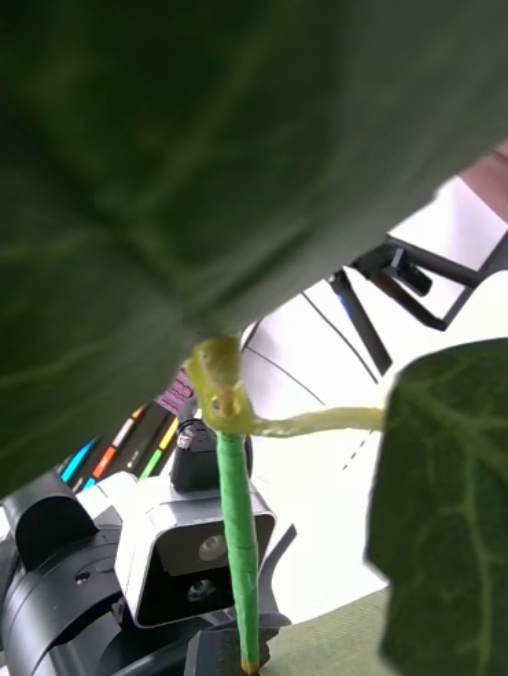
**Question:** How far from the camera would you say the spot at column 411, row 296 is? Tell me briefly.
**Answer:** About 1.25 meters from the camera.

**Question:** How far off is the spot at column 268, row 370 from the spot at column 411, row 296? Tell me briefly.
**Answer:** 1.22 meters

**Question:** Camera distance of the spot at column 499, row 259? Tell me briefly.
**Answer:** The spot at column 499, row 259 sits about 2.52 meters away.

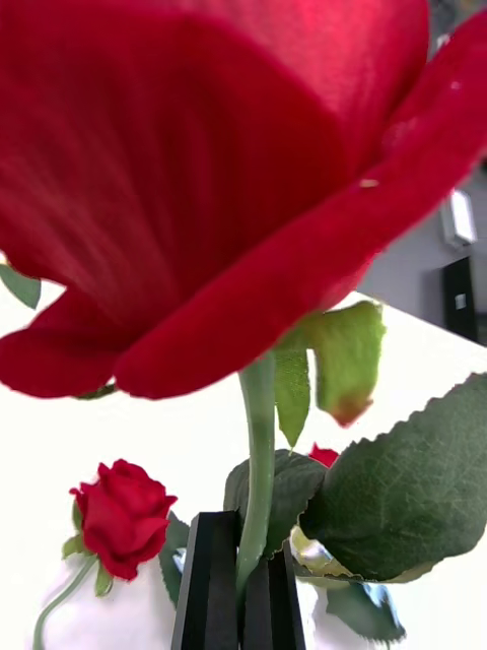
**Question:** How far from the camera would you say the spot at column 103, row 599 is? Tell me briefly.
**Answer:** About 0.33 meters from the camera.

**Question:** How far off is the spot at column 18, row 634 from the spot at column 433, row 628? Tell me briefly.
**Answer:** 0.50 meters

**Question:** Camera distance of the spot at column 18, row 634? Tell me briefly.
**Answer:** The spot at column 18, row 634 sits about 0.29 meters away.

